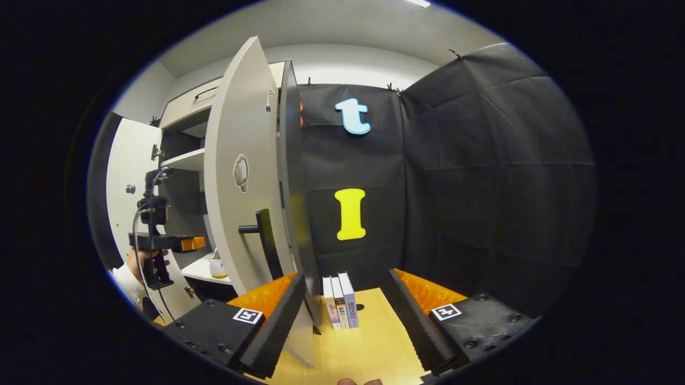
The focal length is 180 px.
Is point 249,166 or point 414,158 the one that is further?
point 414,158

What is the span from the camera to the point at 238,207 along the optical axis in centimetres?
17.2

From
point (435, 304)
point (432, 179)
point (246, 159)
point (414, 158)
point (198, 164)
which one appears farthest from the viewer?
point (414, 158)

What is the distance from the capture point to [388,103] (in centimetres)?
101.9

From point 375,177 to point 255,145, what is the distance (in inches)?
32.94

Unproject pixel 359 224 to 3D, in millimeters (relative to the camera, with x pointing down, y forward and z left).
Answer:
(186, 1001, -96)

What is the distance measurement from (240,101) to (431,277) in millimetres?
1148

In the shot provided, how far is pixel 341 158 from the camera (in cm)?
95.9

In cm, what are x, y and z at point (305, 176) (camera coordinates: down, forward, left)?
(-12.8, 92.6, 21.2)

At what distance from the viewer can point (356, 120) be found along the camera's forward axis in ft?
3.133

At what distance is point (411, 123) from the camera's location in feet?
3.124

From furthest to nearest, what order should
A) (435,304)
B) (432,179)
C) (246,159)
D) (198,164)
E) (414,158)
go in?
(414,158) → (432,179) → (198,164) → (246,159) → (435,304)

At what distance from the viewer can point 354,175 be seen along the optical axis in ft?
3.212

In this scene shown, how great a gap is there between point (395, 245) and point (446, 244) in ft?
1.240

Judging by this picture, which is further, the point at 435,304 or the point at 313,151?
the point at 313,151

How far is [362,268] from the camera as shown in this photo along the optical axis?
1.021 meters

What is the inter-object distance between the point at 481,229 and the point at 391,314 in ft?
1.898

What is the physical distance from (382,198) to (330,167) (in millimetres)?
374

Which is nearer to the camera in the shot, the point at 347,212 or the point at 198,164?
the point at 198,164

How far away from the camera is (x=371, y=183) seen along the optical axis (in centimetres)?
100.2

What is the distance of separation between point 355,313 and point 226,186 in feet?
2.108

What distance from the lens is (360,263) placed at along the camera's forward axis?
1017 millimetres

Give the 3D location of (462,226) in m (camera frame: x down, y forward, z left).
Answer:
(0.159, 0.645, -0.545)
